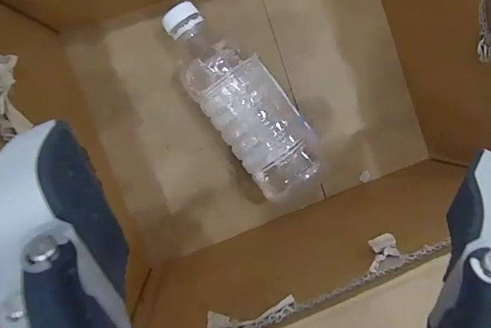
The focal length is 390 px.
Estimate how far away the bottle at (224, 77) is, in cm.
31.3
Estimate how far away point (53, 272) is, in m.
0.08
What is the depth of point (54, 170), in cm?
9.7
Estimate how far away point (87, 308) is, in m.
0.08
